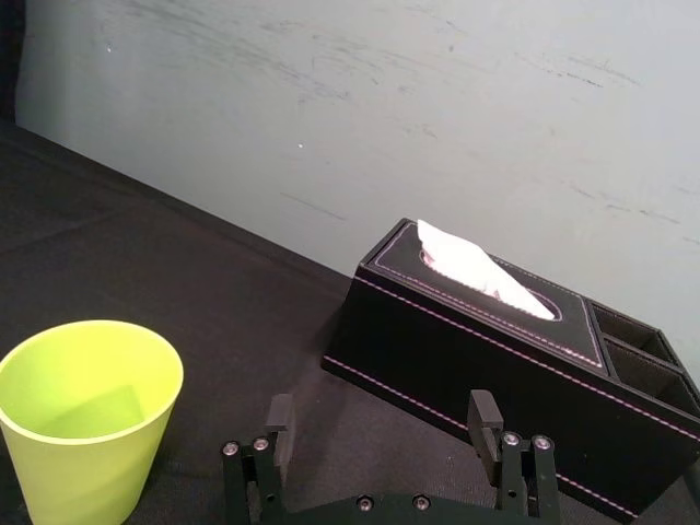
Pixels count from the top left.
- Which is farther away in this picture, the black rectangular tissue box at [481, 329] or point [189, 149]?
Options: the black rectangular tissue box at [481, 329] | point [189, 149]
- point [189, 149]
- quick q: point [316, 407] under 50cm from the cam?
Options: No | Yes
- Yes
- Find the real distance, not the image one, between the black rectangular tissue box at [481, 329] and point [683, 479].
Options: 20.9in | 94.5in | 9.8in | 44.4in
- 9.8in
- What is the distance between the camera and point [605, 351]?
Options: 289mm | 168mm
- 289mm
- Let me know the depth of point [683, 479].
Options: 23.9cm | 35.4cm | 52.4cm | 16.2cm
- 35.4cm
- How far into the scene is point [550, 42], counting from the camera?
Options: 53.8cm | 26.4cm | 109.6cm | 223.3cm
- 53.8cm
